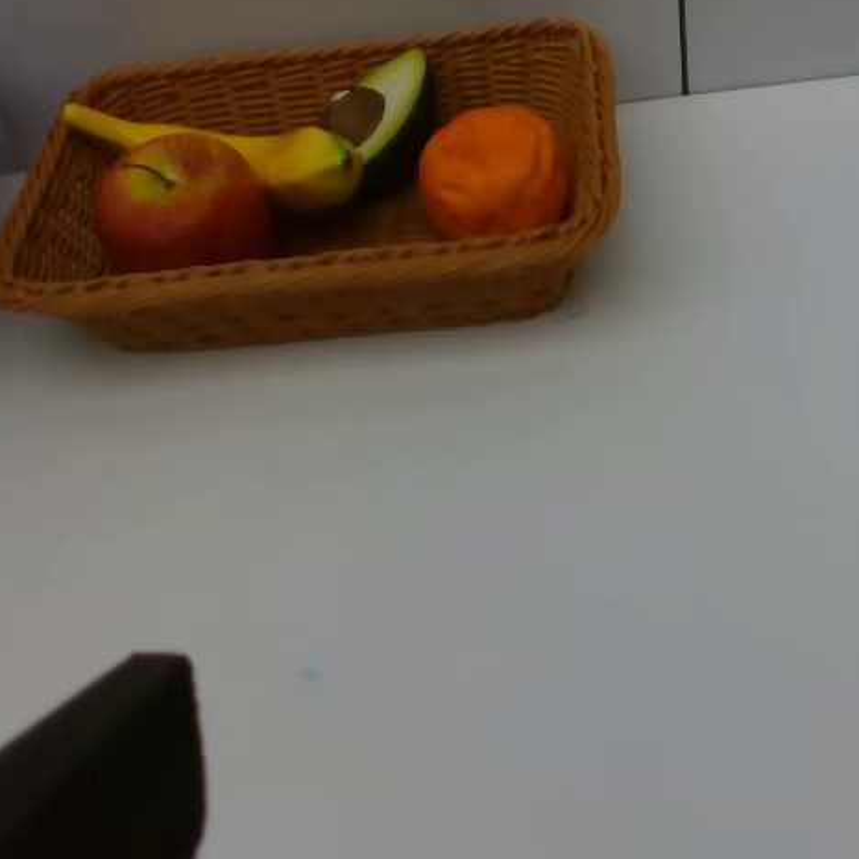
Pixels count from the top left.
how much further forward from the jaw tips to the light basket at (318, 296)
about 0.390 m
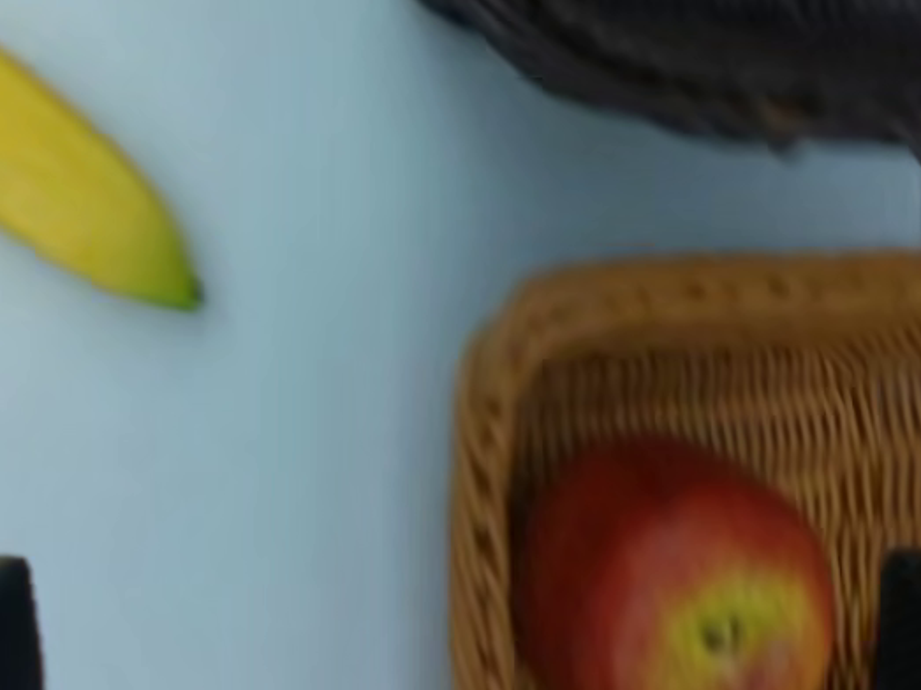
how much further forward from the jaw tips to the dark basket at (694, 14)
about 0.231 m
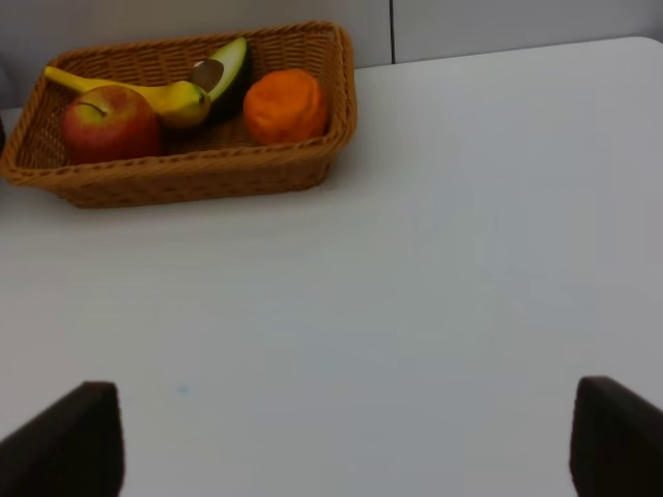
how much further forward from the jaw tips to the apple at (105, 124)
about 0.403 m
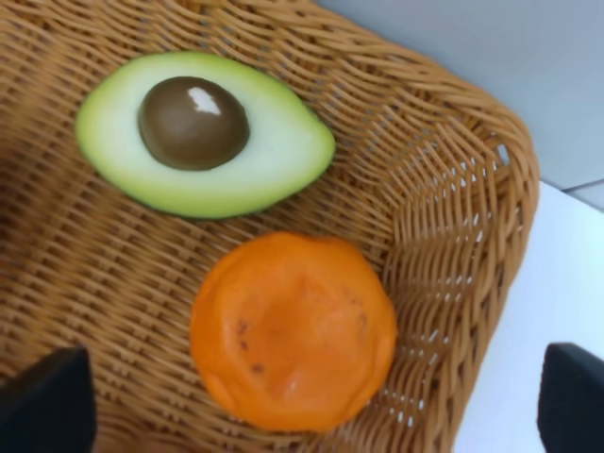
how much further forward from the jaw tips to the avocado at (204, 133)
about 0.097 m
